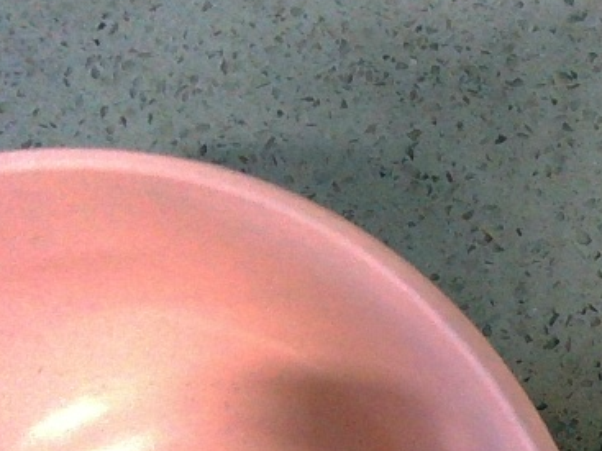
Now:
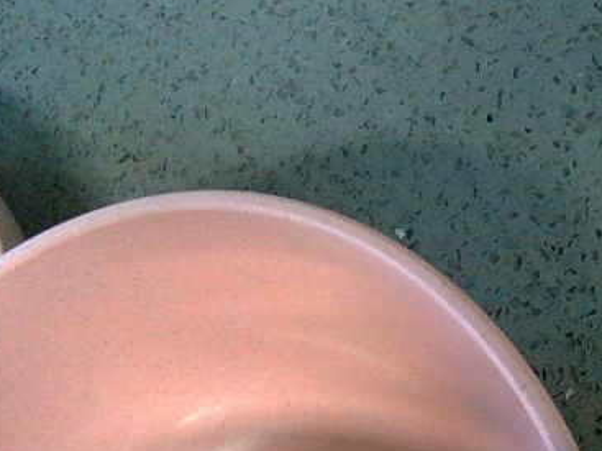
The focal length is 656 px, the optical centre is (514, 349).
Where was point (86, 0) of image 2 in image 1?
out of view
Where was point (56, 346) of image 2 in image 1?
out of view
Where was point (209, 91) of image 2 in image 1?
out of view
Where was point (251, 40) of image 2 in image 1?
out of view
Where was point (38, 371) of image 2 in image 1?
out of view
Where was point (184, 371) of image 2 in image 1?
out of view
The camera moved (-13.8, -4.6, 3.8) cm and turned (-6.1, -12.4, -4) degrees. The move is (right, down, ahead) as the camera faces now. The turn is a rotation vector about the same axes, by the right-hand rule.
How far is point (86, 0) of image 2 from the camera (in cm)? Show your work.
In image 1: out of view, so can't triangulate
Depth ≈ 18.6 cm
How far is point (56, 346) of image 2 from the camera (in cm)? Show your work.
In image 1: out of view, so can't triangulate
Depth ≈ 11.5 cm
